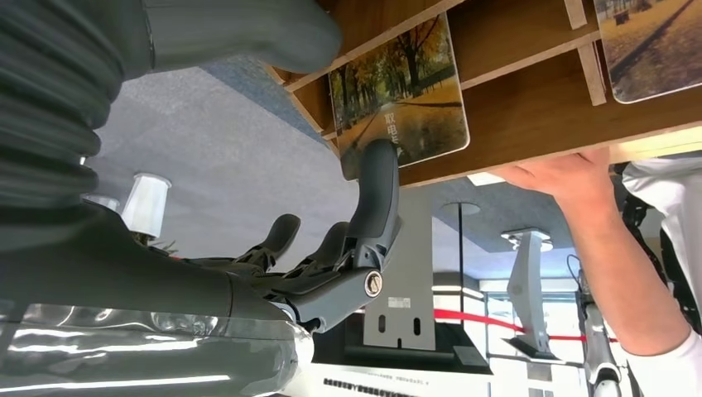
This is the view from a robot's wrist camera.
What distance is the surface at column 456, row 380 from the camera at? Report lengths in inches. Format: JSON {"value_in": 33.1}
